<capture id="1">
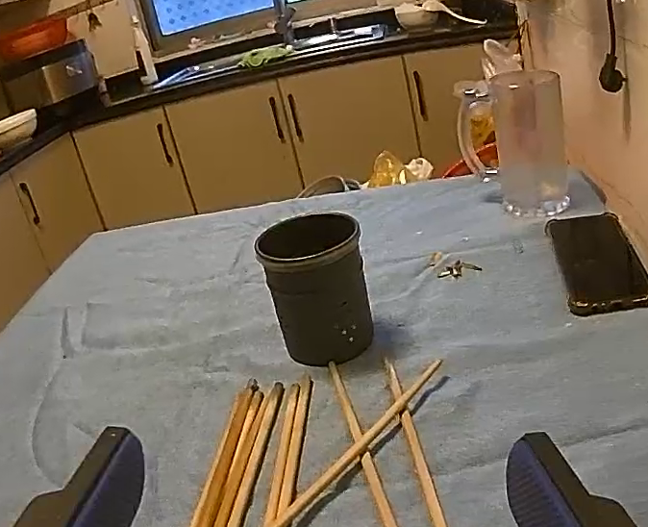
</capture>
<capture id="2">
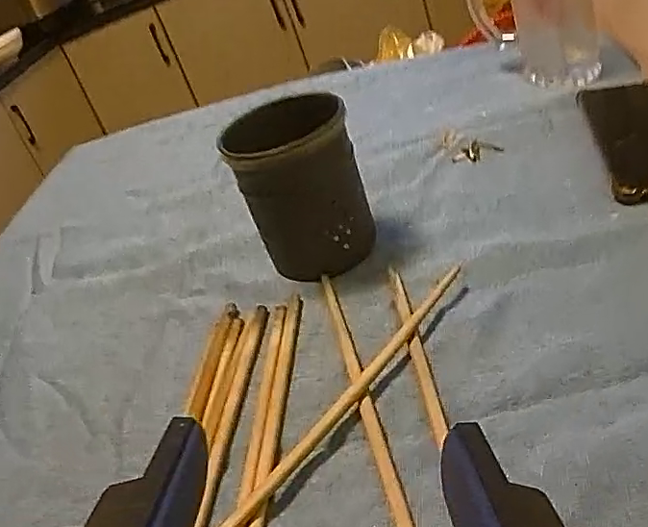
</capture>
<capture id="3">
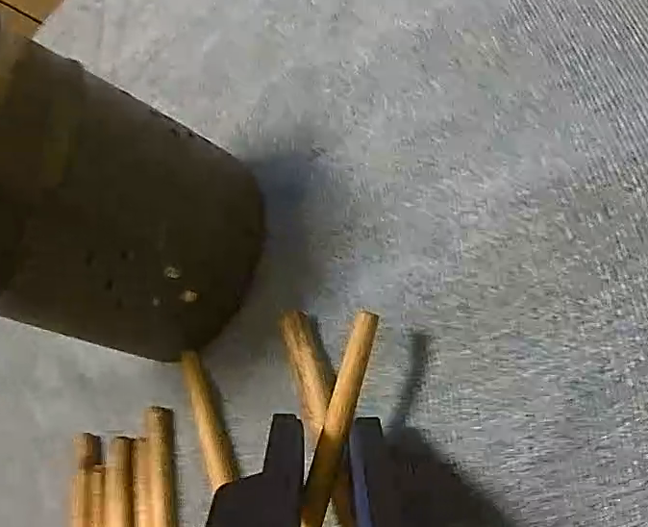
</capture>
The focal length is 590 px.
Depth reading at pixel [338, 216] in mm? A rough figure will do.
157
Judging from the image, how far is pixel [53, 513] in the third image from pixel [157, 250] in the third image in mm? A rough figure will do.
135
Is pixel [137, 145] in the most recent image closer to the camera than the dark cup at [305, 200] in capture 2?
Yep.
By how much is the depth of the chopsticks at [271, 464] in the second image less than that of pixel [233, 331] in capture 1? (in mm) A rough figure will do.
256
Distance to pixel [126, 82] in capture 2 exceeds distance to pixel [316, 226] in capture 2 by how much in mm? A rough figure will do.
1326
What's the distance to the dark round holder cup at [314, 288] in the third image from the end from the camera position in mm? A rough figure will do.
430
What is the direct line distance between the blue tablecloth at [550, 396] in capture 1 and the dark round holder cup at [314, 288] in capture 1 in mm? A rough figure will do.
184
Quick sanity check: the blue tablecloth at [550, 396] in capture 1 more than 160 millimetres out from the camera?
Yep.
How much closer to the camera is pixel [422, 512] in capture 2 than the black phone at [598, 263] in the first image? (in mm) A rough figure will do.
252
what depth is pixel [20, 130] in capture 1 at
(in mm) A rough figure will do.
1538
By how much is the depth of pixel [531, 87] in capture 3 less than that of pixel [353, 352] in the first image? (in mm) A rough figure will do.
328
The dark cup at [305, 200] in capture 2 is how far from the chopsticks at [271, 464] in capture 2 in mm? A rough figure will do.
153
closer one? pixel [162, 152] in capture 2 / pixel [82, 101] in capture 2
pixel [162, 152] in capture 2
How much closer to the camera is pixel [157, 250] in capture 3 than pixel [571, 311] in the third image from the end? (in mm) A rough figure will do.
302
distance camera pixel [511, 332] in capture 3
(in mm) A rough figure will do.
117
